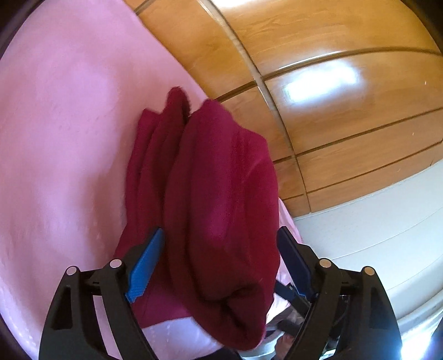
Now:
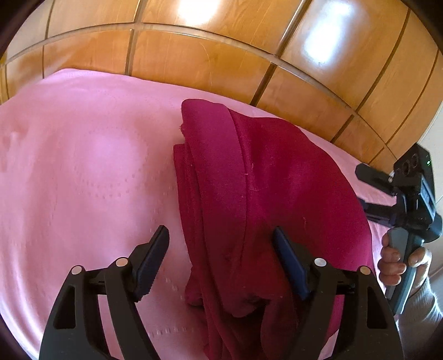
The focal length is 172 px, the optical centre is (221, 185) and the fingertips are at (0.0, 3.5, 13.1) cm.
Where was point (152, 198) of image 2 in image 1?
[106, 149]
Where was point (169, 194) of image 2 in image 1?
[121, 150]
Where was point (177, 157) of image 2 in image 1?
[145, 122]
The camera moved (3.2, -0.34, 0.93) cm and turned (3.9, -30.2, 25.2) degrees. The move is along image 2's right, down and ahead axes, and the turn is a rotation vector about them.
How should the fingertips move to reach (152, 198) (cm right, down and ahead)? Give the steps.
Match in image 1: (106, 149)
Lens distortion: too large to triangulate
Depth by eye ≈ 13.7 cm
Right of the camera ≈ -5.8 cm
Down from the camera ≈ 1.2 cm
Offset = (right, down, depth) − fingertips = (-5.8, 1.2, 13.7) − (0.0, 3.5, 13.1) = (-5.8, -2.3, 0.6) cm
If I closed now, would that point be between the fingertips? no
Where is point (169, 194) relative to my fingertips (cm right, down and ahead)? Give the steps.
Match in image 1: (121, 150)
Lens distortion: too large to triangulate
Depth by eye ≈ 14.5 cm
Right of the camera ≈ -4.6 cm
Down from the camera ≈ 0.8 cm
Offset = (right, down, depth) − fingertips = (-4.6, 0.8, 14.5) − (0.0, 3.5, 13.1) = (-4.6, -2.7, 1.4) cm
If I closed now, would that point be between the fingertips? no
